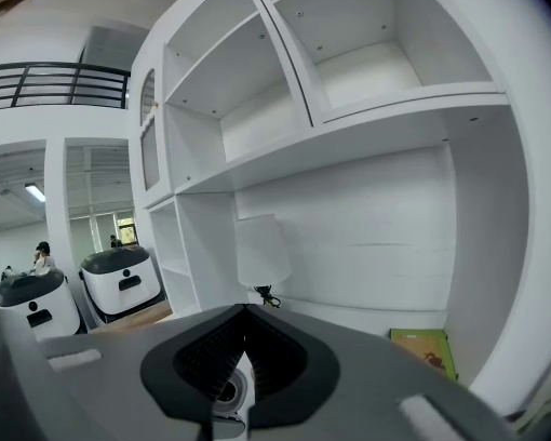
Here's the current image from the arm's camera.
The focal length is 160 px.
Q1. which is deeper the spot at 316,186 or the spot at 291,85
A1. spot at 316,186

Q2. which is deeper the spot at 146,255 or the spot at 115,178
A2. spot at 115,178

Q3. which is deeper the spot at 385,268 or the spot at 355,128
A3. spot at 385,268

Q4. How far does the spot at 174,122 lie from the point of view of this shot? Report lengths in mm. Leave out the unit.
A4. 420

